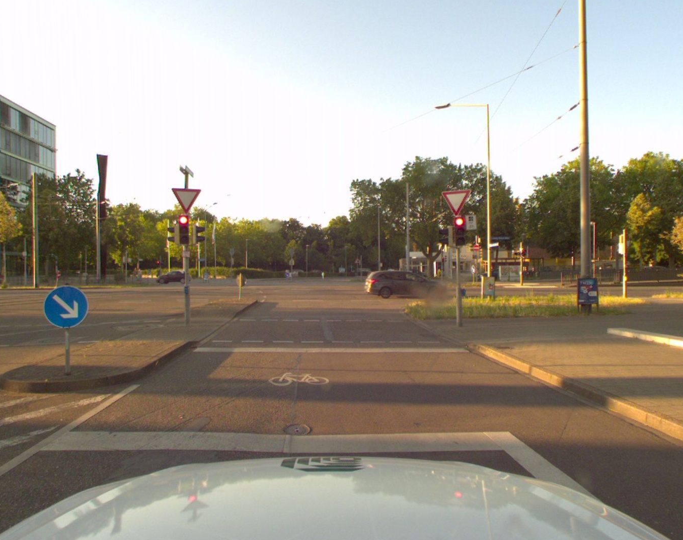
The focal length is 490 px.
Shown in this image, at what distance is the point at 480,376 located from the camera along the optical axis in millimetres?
7453

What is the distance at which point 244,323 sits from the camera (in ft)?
47.5

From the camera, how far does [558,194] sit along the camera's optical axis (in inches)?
2598

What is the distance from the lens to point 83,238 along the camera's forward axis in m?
68.0

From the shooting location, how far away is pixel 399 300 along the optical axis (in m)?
25.0

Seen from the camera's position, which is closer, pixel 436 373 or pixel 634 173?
pixel 436 373

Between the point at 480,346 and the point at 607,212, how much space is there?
5830 cm

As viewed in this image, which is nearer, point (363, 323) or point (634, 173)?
point (363, 323)

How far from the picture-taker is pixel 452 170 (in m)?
68.6

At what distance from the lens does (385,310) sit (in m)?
20.1

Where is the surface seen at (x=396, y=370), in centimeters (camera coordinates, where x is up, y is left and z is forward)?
(-160, -87, 794)

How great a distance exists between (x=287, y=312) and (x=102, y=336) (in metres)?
7.66

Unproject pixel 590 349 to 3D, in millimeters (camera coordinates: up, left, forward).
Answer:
(-1439, -4540, 9327)

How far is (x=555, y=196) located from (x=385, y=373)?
6599cm

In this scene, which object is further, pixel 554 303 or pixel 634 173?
pixel 634 173

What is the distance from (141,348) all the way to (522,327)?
971 centimetres

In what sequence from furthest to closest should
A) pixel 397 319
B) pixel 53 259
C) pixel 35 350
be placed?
pixel 53 259, pixel 397 319, pixel 35 350

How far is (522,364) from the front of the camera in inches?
321

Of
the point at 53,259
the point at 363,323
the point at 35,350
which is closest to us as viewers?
the point at 35,350

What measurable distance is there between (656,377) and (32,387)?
832 cm

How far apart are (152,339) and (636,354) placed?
926 centimetres

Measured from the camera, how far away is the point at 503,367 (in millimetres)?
8173

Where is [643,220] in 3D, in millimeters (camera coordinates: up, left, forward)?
(4692, -28819, 48977)
